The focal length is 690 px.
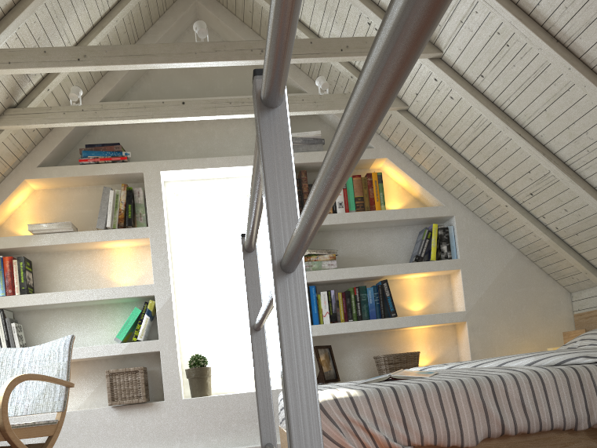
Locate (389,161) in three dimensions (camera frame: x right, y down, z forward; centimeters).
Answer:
(56, -38, 431)

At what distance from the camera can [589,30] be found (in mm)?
2515

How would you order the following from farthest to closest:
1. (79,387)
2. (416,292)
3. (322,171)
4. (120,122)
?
1. (416,292)
2. (79,387)
3. (120,122)
4. (322,171)

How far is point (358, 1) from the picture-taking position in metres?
3.30

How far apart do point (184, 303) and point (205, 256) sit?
0.34 metres

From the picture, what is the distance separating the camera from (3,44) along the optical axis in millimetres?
3220

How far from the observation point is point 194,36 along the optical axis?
4.55 meters

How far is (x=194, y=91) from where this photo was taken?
14.7 feet

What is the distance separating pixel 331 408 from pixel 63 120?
2.23m

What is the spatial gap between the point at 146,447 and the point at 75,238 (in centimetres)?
125

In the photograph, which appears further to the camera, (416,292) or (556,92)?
(416,292)

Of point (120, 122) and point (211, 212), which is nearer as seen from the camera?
point (120, 122)

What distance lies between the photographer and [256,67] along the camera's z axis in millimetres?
4552

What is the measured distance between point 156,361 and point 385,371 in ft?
4.49

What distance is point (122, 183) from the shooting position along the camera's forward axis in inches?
169

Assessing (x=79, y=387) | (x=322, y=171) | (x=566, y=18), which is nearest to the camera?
(x=322, y=171)

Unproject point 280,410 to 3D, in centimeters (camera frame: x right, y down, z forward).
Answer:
(-9, 89, 323)

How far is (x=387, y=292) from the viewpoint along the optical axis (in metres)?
4.14

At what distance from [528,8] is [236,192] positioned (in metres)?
2.26

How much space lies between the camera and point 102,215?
13.3ft

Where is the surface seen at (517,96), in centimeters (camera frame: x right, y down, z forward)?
(95, -55, 308)

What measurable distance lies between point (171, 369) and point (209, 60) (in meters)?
1.73

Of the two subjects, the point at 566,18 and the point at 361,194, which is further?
the point at 361,194
